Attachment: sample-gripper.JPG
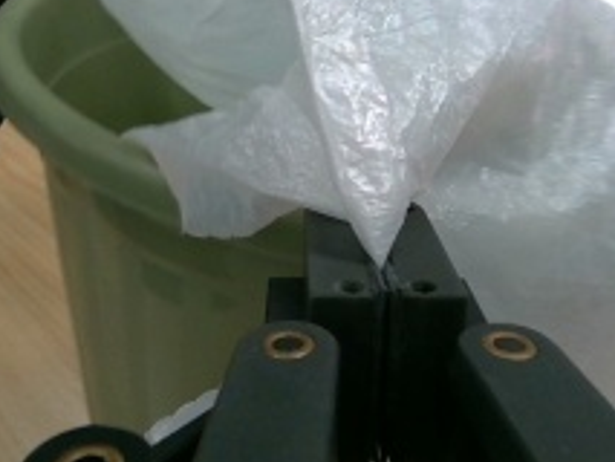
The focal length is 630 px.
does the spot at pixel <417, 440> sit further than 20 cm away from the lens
no

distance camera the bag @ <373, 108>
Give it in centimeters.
10.8 cm

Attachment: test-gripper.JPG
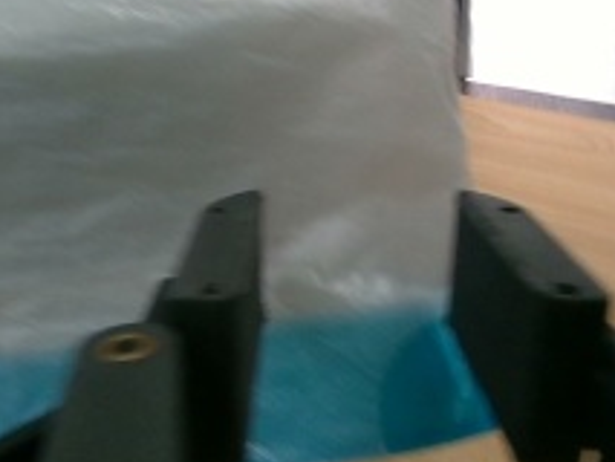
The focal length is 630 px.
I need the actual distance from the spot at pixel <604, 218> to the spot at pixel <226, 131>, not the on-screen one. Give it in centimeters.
31.7 cm

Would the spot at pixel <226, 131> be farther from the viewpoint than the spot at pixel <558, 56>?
no

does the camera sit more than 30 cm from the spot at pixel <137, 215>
no

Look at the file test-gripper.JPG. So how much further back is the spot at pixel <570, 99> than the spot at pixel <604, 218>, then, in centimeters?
142.1 cm

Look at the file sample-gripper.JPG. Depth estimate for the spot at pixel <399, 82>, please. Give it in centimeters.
11.3 cm

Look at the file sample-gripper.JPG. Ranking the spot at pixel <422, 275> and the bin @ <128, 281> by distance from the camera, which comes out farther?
the bin @ <128, 281>

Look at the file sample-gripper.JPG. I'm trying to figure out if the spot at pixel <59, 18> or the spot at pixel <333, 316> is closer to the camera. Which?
the spot at pixel <333, 316>

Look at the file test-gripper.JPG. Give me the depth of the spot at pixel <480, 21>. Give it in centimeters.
185.5 cm

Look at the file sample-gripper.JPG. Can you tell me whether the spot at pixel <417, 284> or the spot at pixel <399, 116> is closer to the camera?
the spot at pixel <417, 284>

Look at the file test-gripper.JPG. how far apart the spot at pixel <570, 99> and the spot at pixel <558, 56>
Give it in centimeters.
13.0 cm

